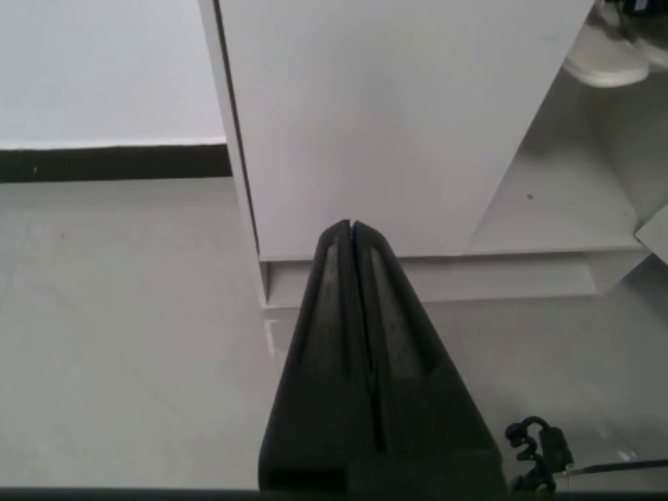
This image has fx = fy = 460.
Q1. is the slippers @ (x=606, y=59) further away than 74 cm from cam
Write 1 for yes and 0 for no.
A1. 0

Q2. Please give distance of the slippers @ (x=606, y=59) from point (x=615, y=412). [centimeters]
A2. ~41.7 cm

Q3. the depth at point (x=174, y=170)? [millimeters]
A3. Looks like 688 mm.

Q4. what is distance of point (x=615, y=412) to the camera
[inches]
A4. Roughly 22.0 in from the viewpoint.

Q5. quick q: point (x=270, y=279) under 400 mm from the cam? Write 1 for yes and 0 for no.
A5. 0

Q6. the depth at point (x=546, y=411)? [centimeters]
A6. Depth: 55.2 cm.

